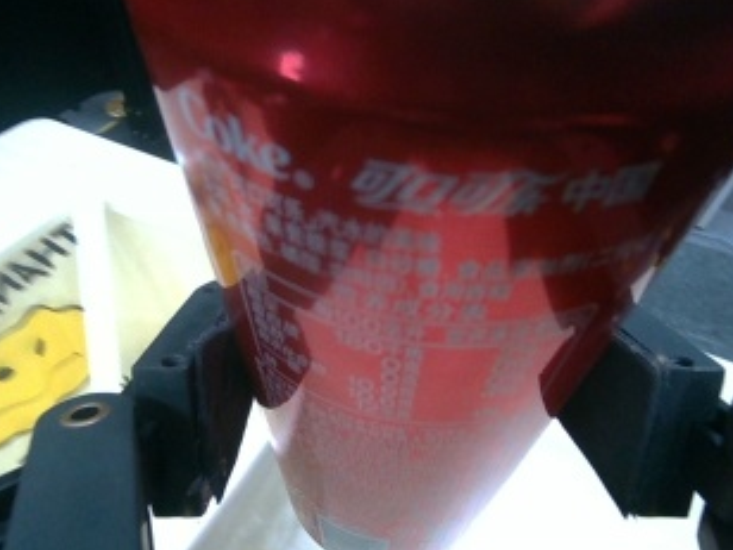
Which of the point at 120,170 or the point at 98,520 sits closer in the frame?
the point at 98,520

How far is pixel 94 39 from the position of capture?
1.464 metres

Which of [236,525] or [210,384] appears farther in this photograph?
[236,525]

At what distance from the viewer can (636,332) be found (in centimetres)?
7.9

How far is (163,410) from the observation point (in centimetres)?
6.9

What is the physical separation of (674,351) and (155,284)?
10.19 inches

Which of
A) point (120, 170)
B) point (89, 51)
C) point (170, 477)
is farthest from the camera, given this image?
point (89, 51)

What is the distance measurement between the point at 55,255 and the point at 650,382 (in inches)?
10.27

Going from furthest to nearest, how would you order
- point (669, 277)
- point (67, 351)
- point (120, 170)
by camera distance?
point (669, 277)
point (120, 170)
point (67, 351)

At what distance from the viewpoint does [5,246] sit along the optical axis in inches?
8.79

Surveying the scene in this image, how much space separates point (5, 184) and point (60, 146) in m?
0.070

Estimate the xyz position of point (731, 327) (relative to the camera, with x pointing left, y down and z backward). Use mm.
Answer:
(-873, 125, -1255)

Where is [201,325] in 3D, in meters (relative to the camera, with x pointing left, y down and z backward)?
(0.026, 0.008, -0.080)

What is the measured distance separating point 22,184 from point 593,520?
542 millimetres

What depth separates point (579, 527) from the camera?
0.977ft

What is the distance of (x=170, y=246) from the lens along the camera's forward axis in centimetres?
25.2

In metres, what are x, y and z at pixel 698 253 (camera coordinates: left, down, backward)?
(-0.903, -0.059, -1.425)

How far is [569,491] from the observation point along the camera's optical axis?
31.2cm

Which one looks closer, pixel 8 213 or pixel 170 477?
pixel 170 477

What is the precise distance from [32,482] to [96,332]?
0.654 ft

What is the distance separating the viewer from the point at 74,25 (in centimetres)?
138.9

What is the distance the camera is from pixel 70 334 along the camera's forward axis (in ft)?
0.884
